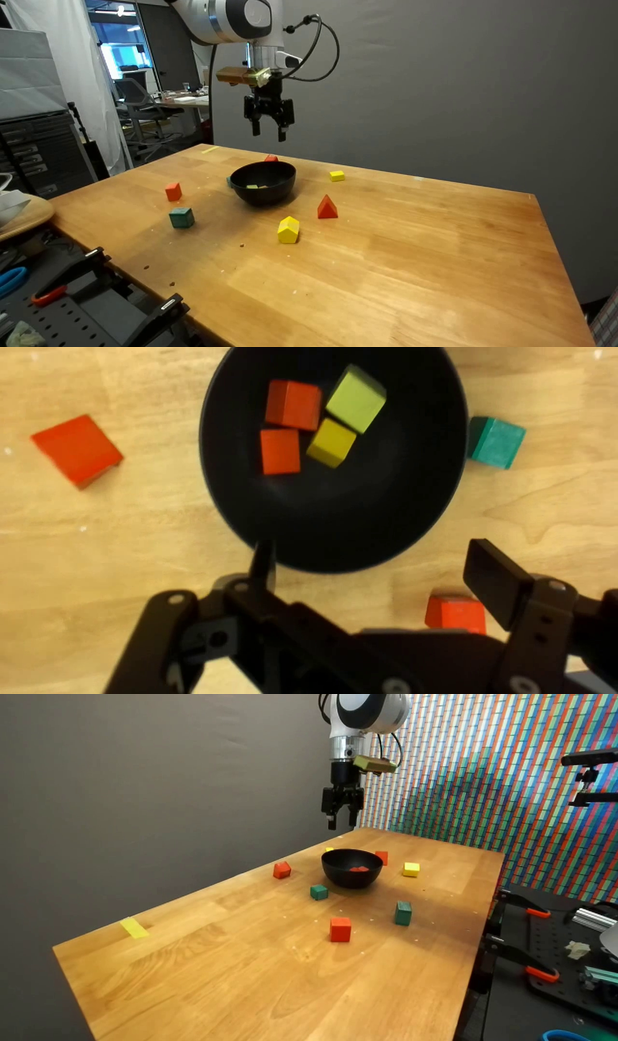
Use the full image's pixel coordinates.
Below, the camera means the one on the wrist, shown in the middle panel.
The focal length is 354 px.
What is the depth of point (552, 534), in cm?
32.7
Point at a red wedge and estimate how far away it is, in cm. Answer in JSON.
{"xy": [77, 451], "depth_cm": 24.8}
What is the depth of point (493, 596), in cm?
13.8
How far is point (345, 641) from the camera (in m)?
0.08
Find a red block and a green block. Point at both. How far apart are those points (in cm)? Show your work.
Red block: pixel (300, 405), depth ~ 24.0 cm
Green block: pixel (499, 442), depth ~ 27.2 cm
Offset in the image plane ~ 15.2 cm
Depth offset = 27.2 - 24.0 = 3.2 cm
Straight-line distance = sqrt(offset in the image plane**2 + depth offset**2) = sqrt(15.2**2 + 3.2**2) = 15.5 cm
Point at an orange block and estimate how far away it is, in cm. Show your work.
Location: (280, 451)
Edge pixels: (279, 428), (281, 473)
Apparent size = sqrt((281 - 279)**2 + (473 - 428)**2) = 45 px
Real size ~ 3.2 cm
Distance = focal length * real size / apparent size = 354 * 3.2 / 45 = 25.2 cm
